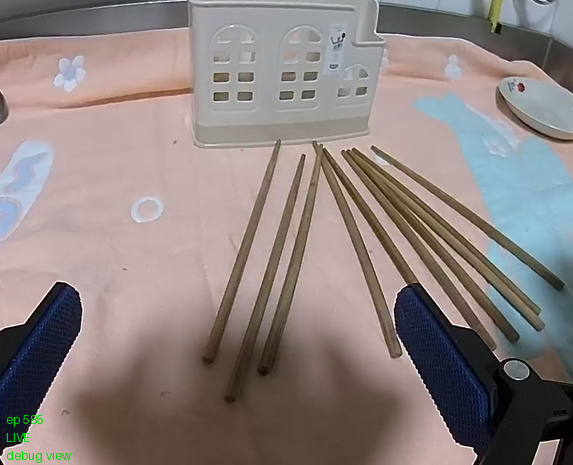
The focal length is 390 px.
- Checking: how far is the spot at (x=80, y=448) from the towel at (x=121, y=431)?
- 1.0 inches
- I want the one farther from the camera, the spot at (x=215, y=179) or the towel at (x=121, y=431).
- the spot at (x=215, y=179)
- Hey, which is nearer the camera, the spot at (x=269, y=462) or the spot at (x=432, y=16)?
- the spot at (x=269, y=462)
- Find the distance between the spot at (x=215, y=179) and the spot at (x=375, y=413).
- 9.0 inches
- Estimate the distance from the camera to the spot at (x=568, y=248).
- 12.2 inches
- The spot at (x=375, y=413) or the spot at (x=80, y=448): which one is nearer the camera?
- the spot at (x=80, y=448)
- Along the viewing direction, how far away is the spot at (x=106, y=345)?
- 8.1 inches
